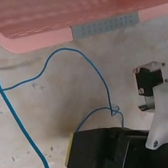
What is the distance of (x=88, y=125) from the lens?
369 millimetres

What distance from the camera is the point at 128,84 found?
0.410m

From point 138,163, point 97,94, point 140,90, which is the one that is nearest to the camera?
point 138,163

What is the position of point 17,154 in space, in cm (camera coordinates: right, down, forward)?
(-6.8, 7.2, 30.9)

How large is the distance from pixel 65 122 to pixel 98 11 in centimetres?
13.4

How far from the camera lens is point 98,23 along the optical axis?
0.263 meters

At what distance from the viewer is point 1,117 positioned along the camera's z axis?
0.298 meters

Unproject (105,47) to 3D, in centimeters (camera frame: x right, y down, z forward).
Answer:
(2.6, -4.4, 38.3)

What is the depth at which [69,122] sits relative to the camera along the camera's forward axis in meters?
0.350

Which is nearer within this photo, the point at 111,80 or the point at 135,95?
the point at 111,80

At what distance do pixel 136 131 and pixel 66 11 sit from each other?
15.5 centimetres

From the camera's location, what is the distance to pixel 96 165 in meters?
0.267

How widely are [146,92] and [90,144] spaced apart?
6.7 cm

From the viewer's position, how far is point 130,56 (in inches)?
16.23

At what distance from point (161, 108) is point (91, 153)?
0.234 ft

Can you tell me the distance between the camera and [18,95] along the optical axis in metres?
0.309
